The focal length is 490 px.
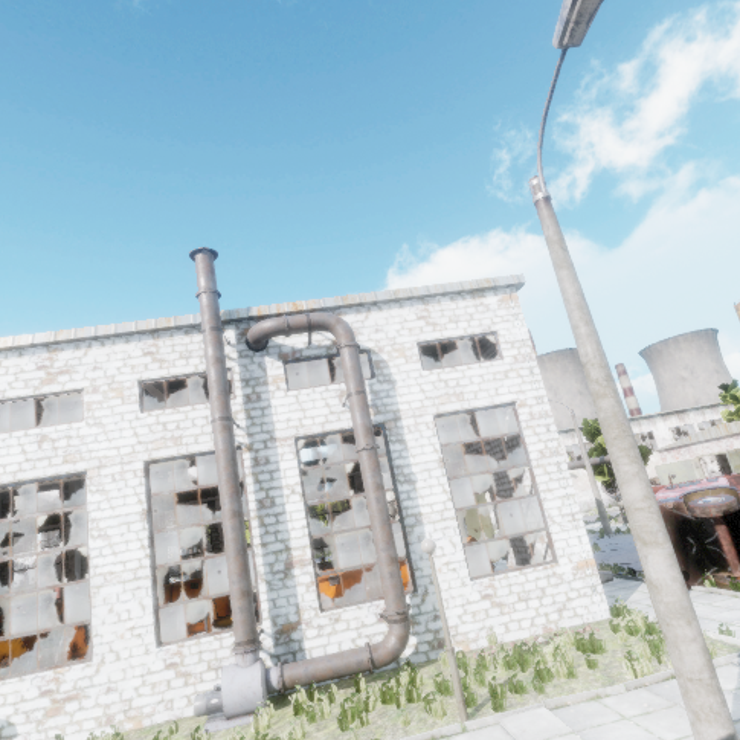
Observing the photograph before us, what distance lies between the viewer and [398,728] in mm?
9601

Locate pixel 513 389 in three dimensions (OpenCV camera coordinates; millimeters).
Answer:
(4778, 716, 16434)

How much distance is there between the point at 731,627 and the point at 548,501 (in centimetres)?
518

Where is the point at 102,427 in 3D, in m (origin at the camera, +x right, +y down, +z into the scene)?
(-8.05, 1.79, 14.44)

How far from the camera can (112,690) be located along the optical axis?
1240 centimetres

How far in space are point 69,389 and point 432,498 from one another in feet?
38.1

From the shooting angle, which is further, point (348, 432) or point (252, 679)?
point (348, 432)

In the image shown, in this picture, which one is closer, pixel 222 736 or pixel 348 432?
pixel 222 736

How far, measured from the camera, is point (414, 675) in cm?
1170

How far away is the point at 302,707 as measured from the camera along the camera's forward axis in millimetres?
11319

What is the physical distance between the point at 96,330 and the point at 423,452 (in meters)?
10.9

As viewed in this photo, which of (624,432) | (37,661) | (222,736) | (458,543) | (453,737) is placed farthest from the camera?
(37,661)

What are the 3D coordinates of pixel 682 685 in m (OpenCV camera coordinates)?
(3.95, 4.02, 6.15)

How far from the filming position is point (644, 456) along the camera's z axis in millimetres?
40141

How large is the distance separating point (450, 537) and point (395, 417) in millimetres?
4030

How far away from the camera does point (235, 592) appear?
1238 centimetres

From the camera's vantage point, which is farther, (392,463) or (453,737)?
(392,463)

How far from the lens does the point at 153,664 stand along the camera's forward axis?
41.6 ft

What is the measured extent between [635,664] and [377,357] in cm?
1036

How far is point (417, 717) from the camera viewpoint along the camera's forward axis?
9948 mm

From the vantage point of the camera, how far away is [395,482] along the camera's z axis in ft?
49.6

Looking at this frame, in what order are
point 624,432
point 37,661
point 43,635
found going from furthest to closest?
point 43,635 → point 37,661 → point 624,432

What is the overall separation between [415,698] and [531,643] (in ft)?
14.9
